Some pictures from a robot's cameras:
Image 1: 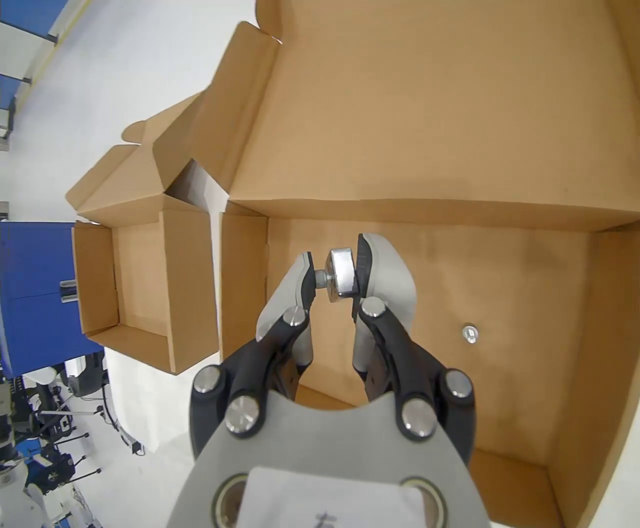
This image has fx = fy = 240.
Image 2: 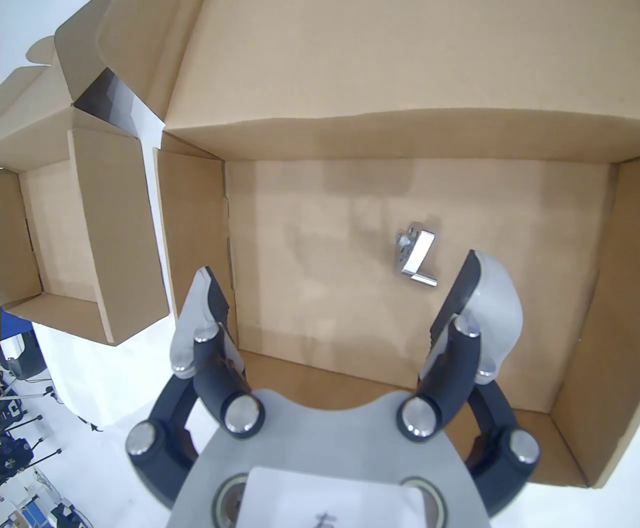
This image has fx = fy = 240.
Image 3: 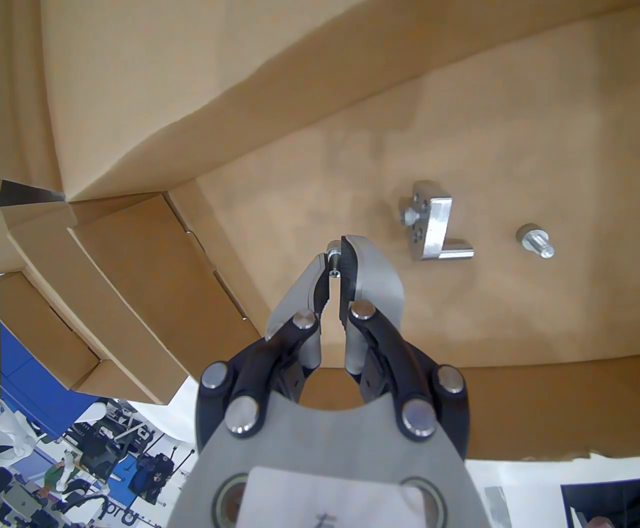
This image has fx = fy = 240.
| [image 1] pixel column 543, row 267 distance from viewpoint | 18.2 cm |
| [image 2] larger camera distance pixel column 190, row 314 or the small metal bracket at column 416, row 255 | The small metal bracket at column 416, row 255 |
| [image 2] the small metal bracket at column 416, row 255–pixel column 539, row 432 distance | 15.9 cm |
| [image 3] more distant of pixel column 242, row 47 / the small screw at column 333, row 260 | The small screw at column 333, row 260 |
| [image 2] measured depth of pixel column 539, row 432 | 16.4 cm |
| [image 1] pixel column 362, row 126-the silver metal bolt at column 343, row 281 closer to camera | The silver metal bolt at column 343, row 281 |
